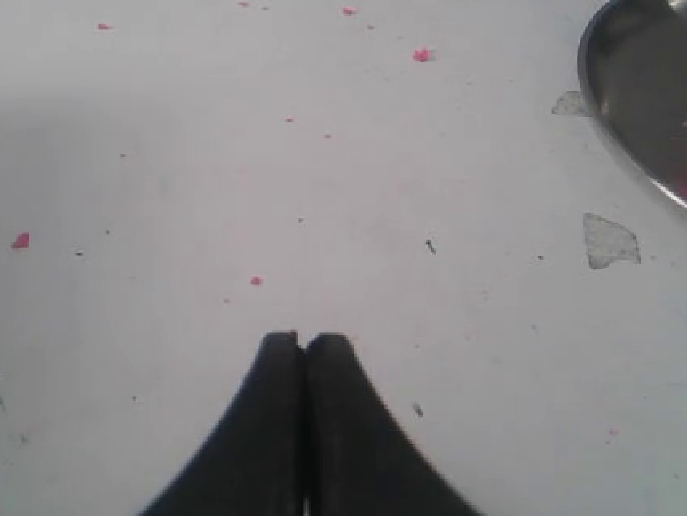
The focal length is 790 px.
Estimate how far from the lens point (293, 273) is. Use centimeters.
30.8 centimeters.
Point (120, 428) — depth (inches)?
10.2 inches.
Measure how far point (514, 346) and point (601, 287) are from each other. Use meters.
0.048 meters.
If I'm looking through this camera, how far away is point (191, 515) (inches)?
2.9 inches.
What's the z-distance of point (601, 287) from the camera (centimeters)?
31.1 centimeters.
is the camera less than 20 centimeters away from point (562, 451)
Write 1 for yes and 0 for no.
0
